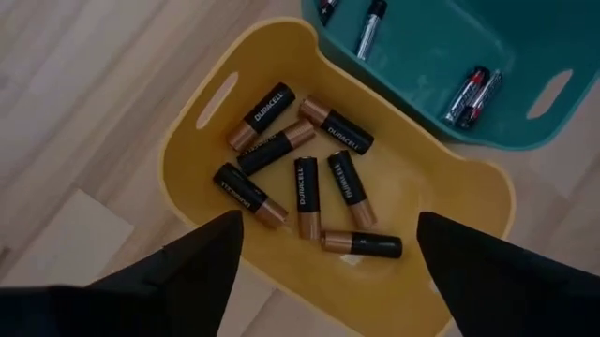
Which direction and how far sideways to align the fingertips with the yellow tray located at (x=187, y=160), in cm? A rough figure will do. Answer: left by 7
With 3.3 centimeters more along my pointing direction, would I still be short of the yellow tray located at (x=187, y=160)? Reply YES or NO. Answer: YES
